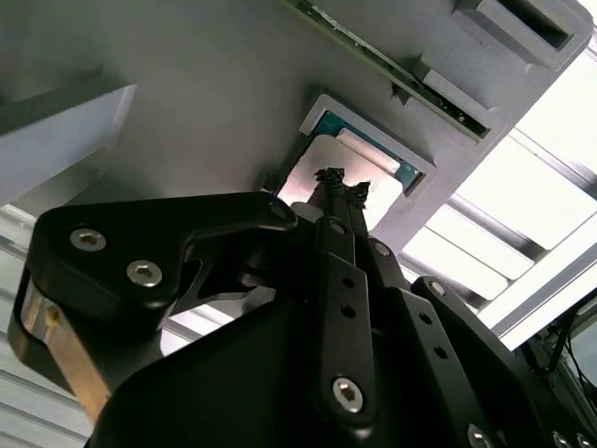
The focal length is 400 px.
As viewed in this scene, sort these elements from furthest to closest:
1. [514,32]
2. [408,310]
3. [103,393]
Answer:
1. [514,32]
2. [408,310]
3. [103,393]

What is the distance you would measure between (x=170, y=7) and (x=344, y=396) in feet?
0.502

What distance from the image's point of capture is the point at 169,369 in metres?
0.062

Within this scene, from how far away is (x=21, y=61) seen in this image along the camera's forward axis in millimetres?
168

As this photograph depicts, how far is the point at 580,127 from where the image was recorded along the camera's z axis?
165mm

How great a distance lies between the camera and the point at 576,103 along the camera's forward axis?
0.161 meters

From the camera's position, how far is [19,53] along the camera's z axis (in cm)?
16.6

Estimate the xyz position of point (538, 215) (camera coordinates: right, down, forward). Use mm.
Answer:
(115, -4, 187)

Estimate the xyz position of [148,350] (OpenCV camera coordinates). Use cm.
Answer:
(-2.8, 2.3, 7.3)

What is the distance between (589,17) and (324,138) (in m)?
0.104

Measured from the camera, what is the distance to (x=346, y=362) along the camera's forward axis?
0.069 metres

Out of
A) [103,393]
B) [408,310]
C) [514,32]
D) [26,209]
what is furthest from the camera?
[26,209]

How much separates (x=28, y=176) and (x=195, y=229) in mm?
76

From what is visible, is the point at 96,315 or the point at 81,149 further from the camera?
the point at 81,149

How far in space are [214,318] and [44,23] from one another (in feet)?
0.546

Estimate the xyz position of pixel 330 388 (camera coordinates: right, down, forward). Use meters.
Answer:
(0.005, 0.026, 0.062)

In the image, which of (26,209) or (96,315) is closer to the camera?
(96,315)

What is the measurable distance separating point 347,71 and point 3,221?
20.0cm

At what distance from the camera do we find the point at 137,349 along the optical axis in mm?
72

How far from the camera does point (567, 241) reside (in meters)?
0.192

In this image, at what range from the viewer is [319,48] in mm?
154

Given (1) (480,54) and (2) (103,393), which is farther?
(1) (480,54)

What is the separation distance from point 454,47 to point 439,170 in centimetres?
4.9
